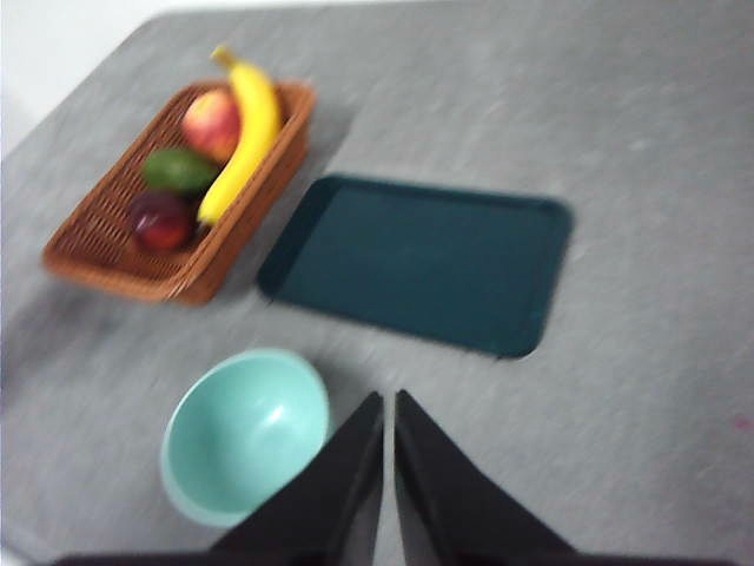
Q: Determine the lateral and vertical displacement of the end effector required to align it with the teal bowl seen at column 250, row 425 in the tool frame.
[1] left: 10.3 cm; down: 17.5 cm
[2] right: 10.3 cm; up: 17.5 cm
[3] right: 10.3 cm; down: 17.5 cm
[4] left: 10.3 cm; up: 17.5 cm
A: 1
Q: How far is the teal bowl beyond where the jaws currently end, along the gripper axis?
[1] 11.2 cm
[2] 23.3 cm
A: 2
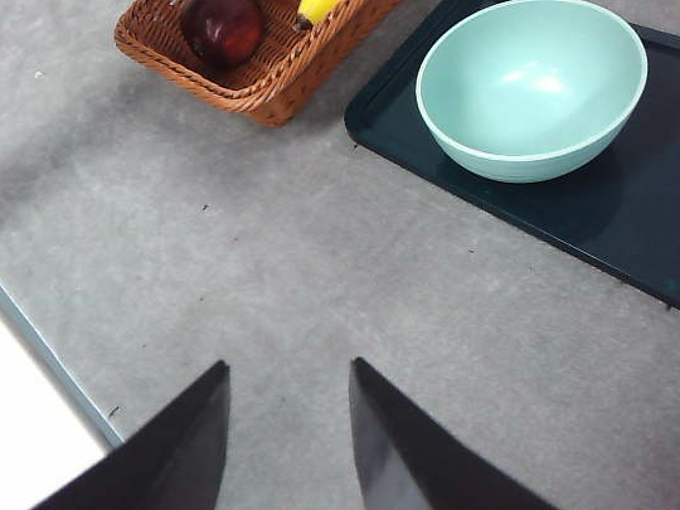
Q: Determine the lateral and vertical displacement of the end effector required to align it with the teal bowl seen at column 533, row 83 in the tool frame.
[1] right: 16.0 cm; down: 3.4 cm
[2] left: 16.0 cm; up: 3.4 cm
[3] left: 16.0 cm; down: 3.4 cm
[4] right: 16.0 cm; up: 3.4 cm
A: 4
Q: How far is the tray seen at column 611, row 213 beyond where the jaws currently end, along the gripper axis?
[1] 20.1 cm
[2] 28.5 cm
A: 1
